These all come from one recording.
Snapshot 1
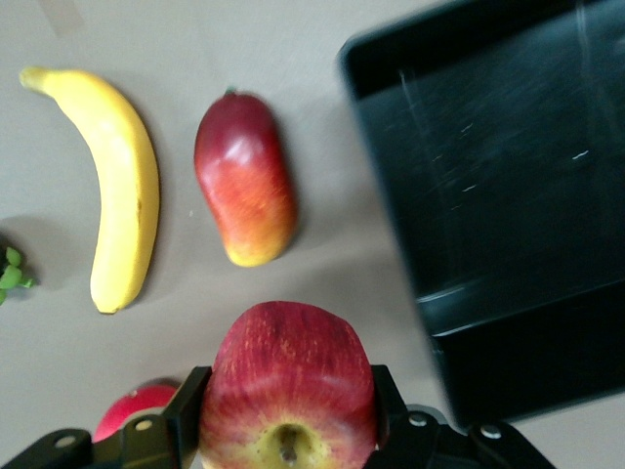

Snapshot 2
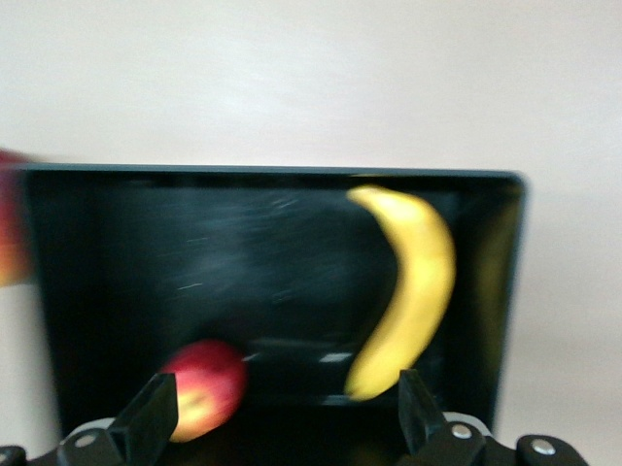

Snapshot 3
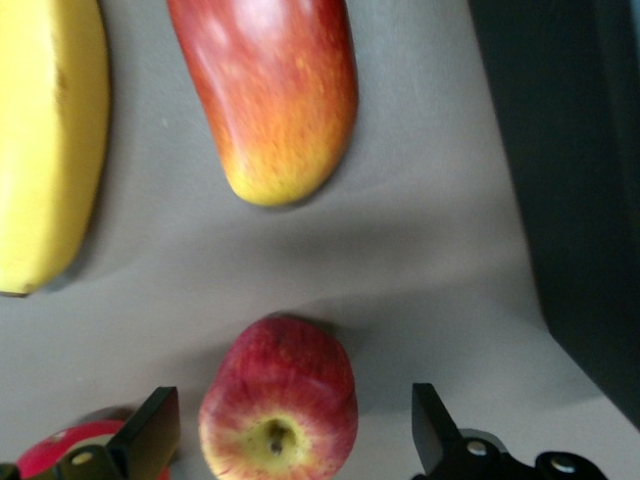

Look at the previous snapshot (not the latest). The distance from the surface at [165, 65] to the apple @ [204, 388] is 264 mm.
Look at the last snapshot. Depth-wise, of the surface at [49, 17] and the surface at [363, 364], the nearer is the surface at [49, 17].
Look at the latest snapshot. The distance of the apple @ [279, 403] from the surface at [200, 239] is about 88 mm.
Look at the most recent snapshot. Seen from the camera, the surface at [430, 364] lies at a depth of 207 mm.
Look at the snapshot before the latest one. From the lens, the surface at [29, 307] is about 362 mm away.
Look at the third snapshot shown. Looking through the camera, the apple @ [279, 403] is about 151 mm away.
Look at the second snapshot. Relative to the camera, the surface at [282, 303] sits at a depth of 349 mm.
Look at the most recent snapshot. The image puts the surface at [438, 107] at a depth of 178 mm.
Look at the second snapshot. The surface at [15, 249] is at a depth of 304 mm.
